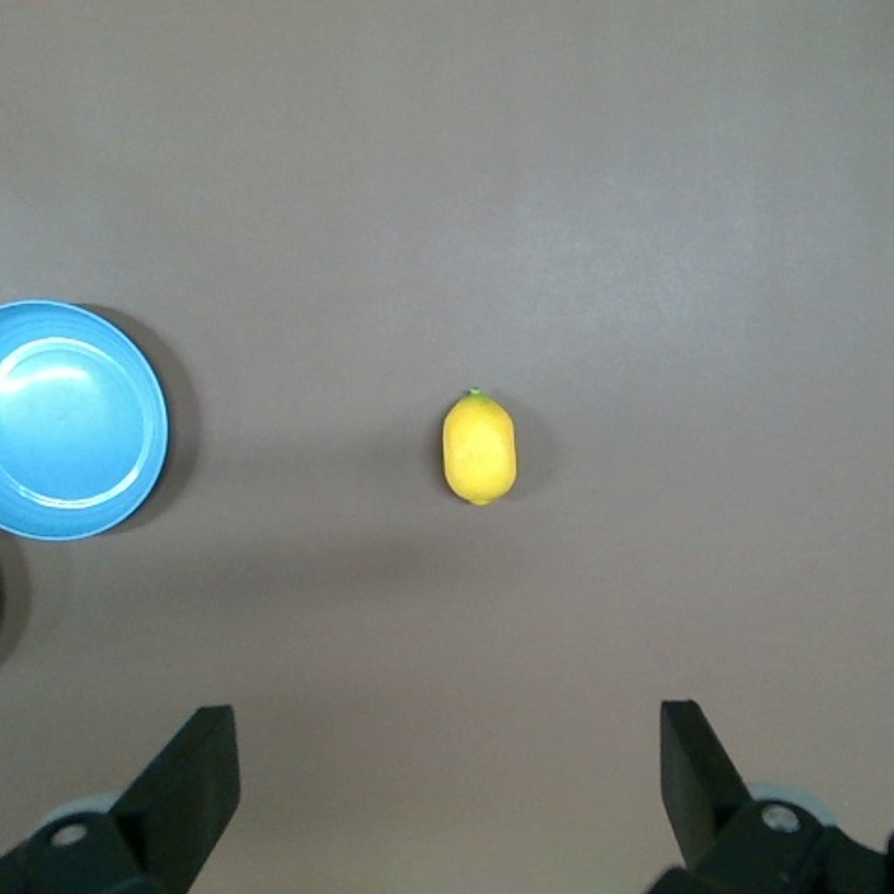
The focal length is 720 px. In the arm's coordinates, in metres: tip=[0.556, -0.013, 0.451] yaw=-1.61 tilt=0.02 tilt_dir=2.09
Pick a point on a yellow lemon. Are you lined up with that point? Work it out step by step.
Yellow lemon: pixel (479, 429)
Spot straight below the gripper: (489, 461)
Gap right in the picture ≈ -0.008 m
Gap up in the picture ≈ 0.025 m
Picture right, in the arm's axes = (cos(yaw), sin(yaw)) = (cos(-1.61), sin(-1.61)) = (-0.039, -0.999)
Picture up, in the arm's axes = (-sin(yaw), cos(yaw)) = (0.999, -0.039)
Move = gap right * picture right + gap up * picture up = -0.008 * (-0.039, -0.999) + 0.025 * (0.999, -0.039) = (0.025, 0.007) m
Goal = tip + move = (0.556, -0.013) + (0.025, 0.007) = (0.581, -0.006) m
Distance to move = sqrt(0.025^2 + 0.007^2) = 0.026 m
Lined up (within 0.02 m)? 0.026 >= 0.02, so no
